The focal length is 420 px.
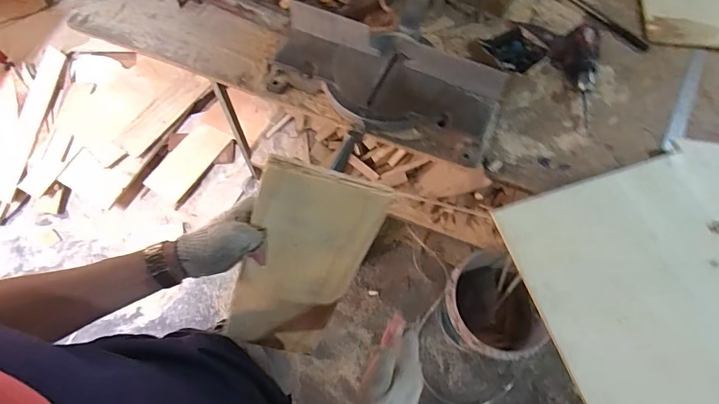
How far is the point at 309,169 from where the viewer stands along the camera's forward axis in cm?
42.8

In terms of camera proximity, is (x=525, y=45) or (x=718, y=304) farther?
(x=525, y=45)

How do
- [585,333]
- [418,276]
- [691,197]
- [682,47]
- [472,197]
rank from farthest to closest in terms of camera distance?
[418,276] → [472,197] → [682,47] → [691,197] → [585,333]

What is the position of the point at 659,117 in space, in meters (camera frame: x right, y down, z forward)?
(0.587, -0.166, 0.817)

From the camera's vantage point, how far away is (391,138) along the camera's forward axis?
2.686ft

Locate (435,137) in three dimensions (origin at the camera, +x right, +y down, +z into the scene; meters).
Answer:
(0.144, -0.122, 0.797)

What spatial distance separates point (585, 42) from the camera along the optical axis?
82.5 centimetres

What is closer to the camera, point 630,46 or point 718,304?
point 718,304

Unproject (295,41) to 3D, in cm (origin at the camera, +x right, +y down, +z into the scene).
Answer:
(-12.9, -32.6, 85.0)

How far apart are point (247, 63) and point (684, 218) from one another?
2.877ft

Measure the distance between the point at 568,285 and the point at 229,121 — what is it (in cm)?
126.1

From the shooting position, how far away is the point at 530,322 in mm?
1176

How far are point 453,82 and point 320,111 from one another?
0.876 feet

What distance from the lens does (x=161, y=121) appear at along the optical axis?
5.091ft

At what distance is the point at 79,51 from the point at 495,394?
2.011 meters

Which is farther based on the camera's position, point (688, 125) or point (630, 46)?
point (630, 46)

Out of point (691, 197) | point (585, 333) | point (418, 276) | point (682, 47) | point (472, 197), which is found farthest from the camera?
point (418, 276)

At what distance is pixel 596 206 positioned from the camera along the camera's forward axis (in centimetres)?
72.7

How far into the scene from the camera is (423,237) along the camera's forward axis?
4.680 ft

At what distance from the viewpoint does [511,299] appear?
121.4 cm

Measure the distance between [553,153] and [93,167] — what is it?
4.903 ft

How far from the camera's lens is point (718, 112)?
2.605ft

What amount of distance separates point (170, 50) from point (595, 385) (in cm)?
101.6
